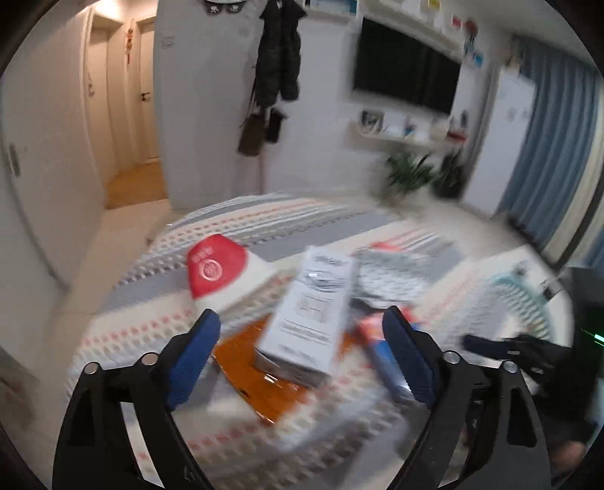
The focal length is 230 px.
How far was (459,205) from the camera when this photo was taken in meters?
2.154

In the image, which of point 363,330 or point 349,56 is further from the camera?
point 349,56

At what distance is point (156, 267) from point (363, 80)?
5.588 feet

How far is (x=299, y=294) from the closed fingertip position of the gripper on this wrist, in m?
0.057

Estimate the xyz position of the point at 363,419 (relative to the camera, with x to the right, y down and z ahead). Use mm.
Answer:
(50, 138, 147)

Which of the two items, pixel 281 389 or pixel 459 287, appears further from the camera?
pixel 459 287

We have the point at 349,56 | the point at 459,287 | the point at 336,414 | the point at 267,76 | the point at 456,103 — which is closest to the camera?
the point at 336,414

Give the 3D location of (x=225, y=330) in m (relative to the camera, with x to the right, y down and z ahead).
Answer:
(-0.070, 0.074, 0.196)

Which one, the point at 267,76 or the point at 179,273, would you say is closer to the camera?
the point at 179,273

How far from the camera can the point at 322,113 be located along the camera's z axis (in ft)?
4.742

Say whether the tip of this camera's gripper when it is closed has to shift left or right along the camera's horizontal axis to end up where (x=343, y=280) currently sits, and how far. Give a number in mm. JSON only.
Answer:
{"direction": "right", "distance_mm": 37}

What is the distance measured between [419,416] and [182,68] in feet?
5.730

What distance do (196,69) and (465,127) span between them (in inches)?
98.36

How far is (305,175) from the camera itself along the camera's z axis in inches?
68.95

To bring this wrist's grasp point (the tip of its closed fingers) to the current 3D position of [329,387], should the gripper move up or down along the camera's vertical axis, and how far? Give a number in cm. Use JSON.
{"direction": "down", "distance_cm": 8.0}

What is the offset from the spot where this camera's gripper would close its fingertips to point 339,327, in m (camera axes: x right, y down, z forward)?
(0.028, 0.024, 0.036)

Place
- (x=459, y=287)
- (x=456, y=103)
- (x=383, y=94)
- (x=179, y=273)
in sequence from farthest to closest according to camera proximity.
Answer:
(x=456, y=103), (x=383, y=94), (x=459, y=287), (x=179, y=273)

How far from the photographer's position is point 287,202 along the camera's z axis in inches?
14.31

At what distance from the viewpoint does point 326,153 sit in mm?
1671

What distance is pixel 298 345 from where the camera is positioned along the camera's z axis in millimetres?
151

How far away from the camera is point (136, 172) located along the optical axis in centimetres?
214.6

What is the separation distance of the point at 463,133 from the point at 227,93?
2111 millimetres

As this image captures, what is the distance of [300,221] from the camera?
332 millimetres

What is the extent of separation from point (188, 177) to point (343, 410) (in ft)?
5.637

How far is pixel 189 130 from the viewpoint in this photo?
4.178 ft

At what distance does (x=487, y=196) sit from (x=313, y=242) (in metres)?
2.621

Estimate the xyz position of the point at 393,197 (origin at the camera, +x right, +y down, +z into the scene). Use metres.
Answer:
(0.793, -0.452, 1.870)
